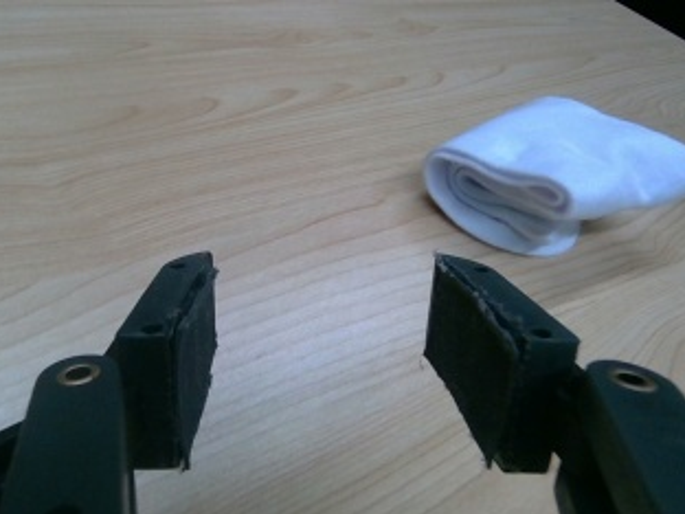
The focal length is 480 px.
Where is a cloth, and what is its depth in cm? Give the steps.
Location: (558, 165)
Edges: (453, 219), (649, 129)
Size in pixels = sqrt((649 - 453)^2 + (219 - 129)^2) = 216 px
Physical size ≈ 9.6 cm
Distance from the camera = focal length * physical size / size in pixels = 480 * 9.6 / 216 = 21.3 cm
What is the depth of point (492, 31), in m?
0.396
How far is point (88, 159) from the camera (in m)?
0.211
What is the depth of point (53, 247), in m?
0.178
